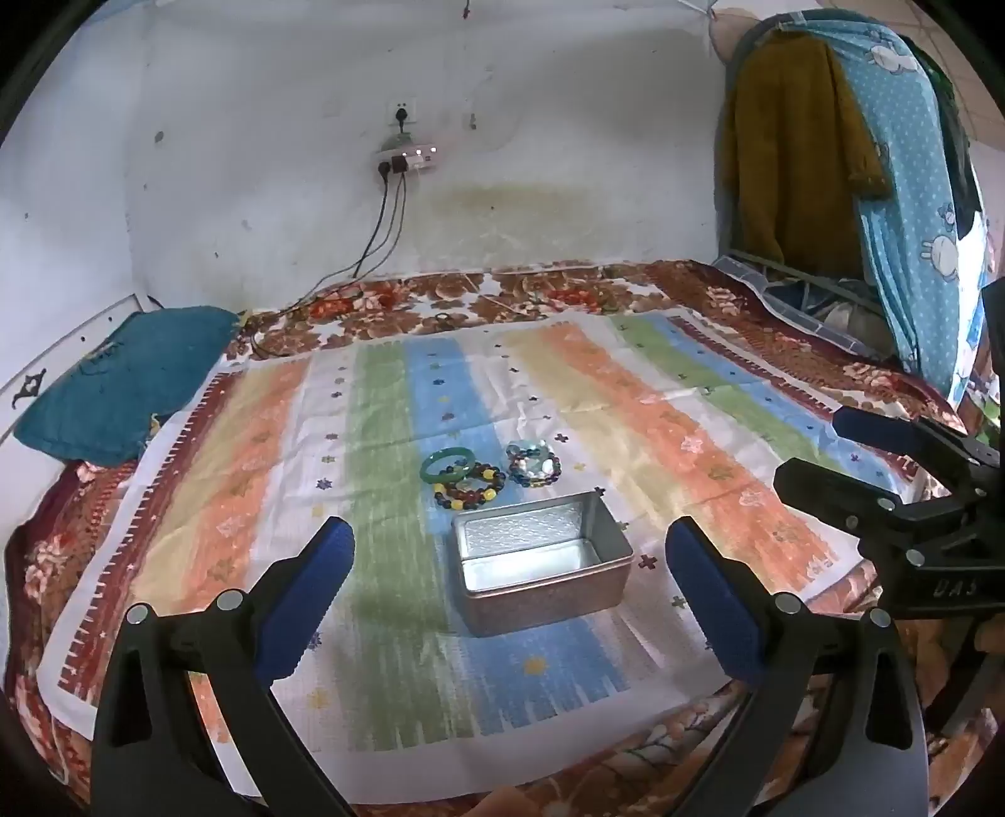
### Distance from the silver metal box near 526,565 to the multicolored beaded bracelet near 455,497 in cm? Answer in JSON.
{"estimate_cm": 13.1}

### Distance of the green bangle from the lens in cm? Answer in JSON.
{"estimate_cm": 47.6}

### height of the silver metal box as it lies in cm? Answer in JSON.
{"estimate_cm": 6.5}

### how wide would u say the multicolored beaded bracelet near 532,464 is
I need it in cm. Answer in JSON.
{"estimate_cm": 6.4}

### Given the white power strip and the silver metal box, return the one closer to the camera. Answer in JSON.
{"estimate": "silver metal box"}

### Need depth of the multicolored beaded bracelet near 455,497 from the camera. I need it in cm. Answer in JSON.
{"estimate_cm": 45.0}

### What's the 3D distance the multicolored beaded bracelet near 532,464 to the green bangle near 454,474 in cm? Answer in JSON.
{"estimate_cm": 10.1}

